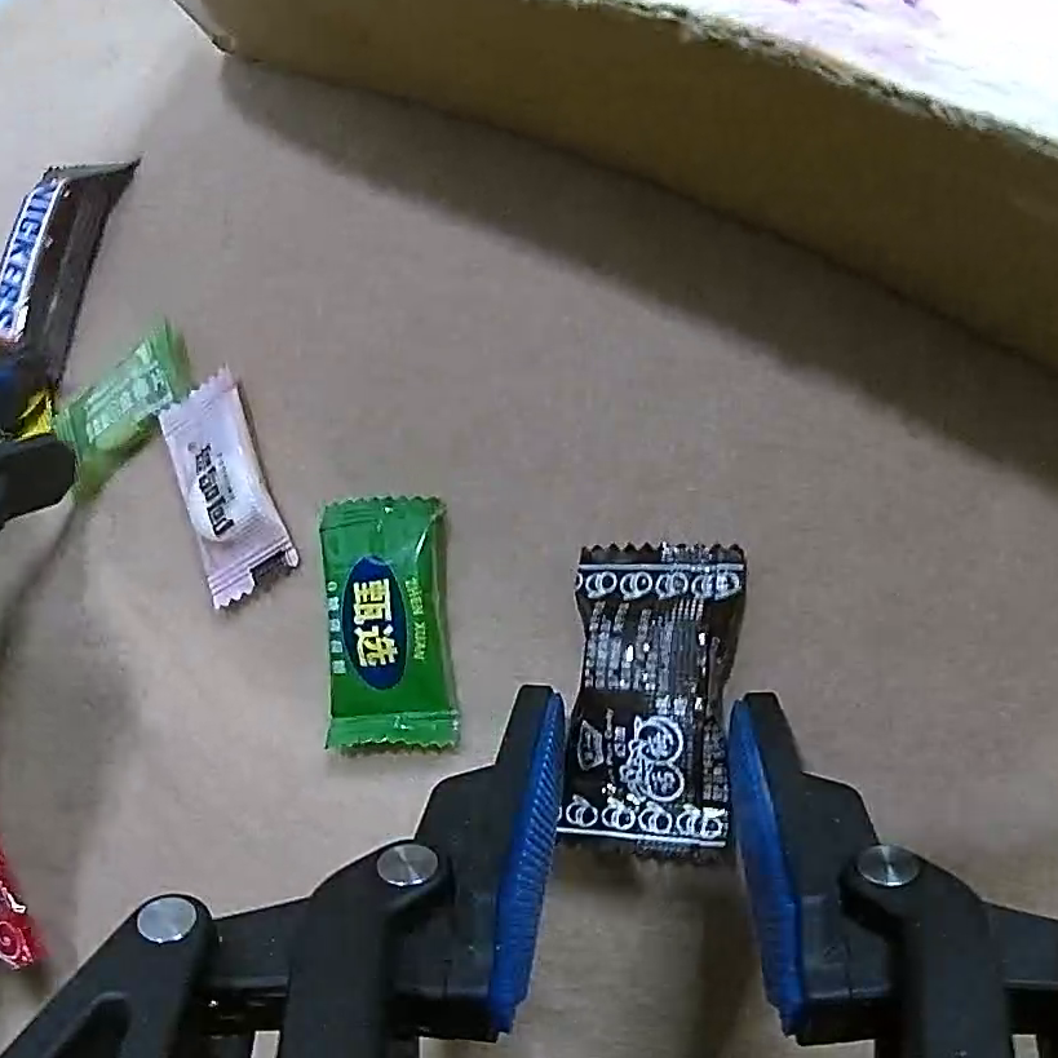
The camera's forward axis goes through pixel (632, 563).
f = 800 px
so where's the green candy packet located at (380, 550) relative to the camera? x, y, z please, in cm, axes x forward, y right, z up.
(13.9, -4.7, -0.7)
